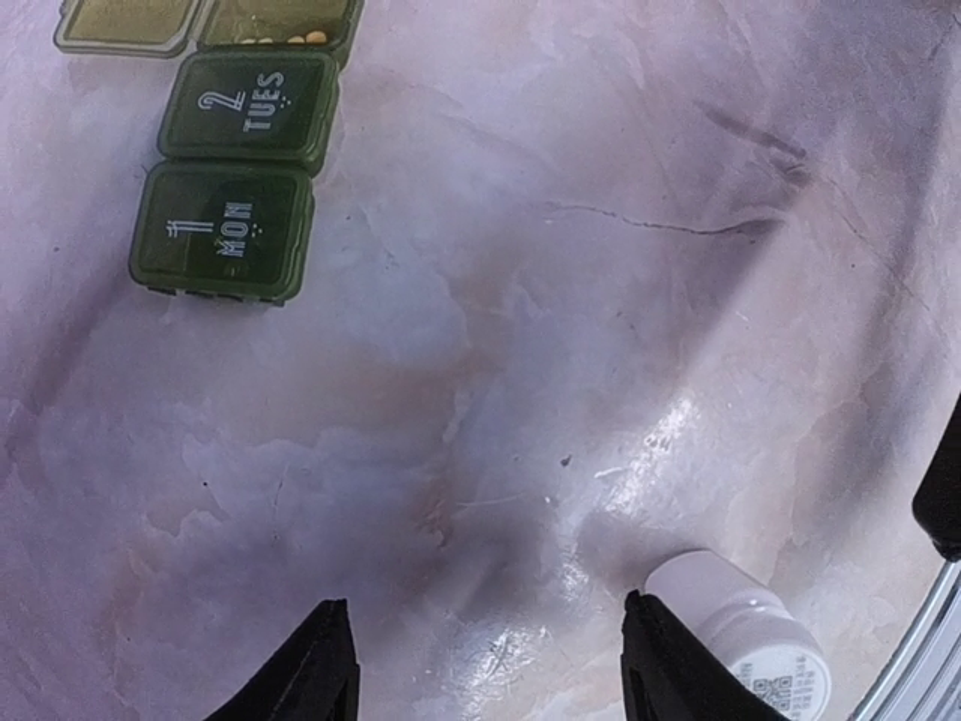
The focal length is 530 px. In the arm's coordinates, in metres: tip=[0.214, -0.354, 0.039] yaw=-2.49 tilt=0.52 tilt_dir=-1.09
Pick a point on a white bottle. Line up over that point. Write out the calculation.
White bottle: pixel (736, 616)
Spot straight below the gripper: (475, 572)
Gap right in the picture ≈ 0.050 m
Gap up in the picture ≈ -0.003 m
Picture right, in the arm's axes = (cos(yaw), sin(yaw)) = (cos(-2.49), sin(-2.49)) = (-0.795, -0.606)
Picture up, in the arm's axes = (-sin(yaw), cos(yaw)) = (0.606, -0.795)
Move = gap right × picture right + gap up × picture up = 0.050 × (-0.795, -0.606) + (-0.003) × (0.606, -0.795) = (-0.042, -0.028) m
Target = tip + move = (0.214, -0.354) + (-0.042, -0.028) = (0.172, -0.382) m
Distance to move = √((-0.042)² + (-0.028)²) = 0.050 m
Lined up already (within 0.02 m)? 0.050 ≥ 0.02, so no
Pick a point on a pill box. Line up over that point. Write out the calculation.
Pill box: pixel (221, 226)
Spot straight below the gripper: (475, 572)
Gap right in the picture ≈ -0.053 m
Gap up in the picture ≈ 0.081 m
Picture right, in the arm's axes = (cos(yaw), sin(yaw)) = (cos(-2.49), sin(-2.49)) = (-0.795, -0.606)
Picture up, in the arm's axes = (-sin(yaw), cos(yaw)) = (0.606, -0.795)
Move = gap right × picture right + gap up × picture up = -0.053 × (-0.795, -0.606) + 0.081 × (0.606, -0.795) = (0.091, -0.032) m
Target = tip + move = (0.214, -0.354) + (0.091, -0.032) = (0.305, -0.386) m
Distance to move = √(0.091² + (-0.032)²) = 0.096 m
Lined up already (within 0.02 m)? 0.096 ≥ 0.02, so no
